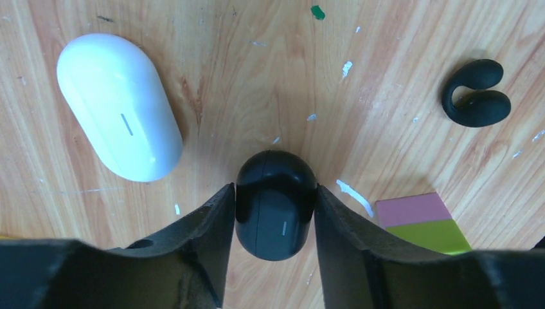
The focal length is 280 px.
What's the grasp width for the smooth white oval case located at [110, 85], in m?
0.040 m
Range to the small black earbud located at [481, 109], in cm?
11.2 cm
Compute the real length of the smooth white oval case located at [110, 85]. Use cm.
6.6 cm
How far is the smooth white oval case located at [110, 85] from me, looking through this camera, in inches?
4.2 in
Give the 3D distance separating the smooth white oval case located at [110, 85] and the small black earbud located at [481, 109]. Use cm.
14.7 cm
